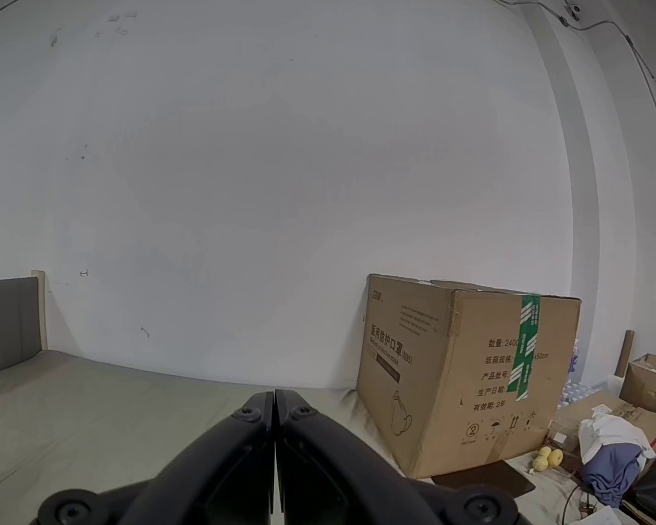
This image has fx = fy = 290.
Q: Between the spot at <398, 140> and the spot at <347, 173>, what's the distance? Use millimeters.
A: Around 306 millimeters.
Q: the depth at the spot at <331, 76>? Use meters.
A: Around 1.169 meters.
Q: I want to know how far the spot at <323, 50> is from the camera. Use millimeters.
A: Around 1162 millimeters.
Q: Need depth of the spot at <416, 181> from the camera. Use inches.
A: Around 49.1 inches.
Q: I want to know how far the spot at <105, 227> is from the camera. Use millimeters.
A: Around 981 millimeters.
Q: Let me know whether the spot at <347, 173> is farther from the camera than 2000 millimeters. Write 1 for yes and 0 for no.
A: 0
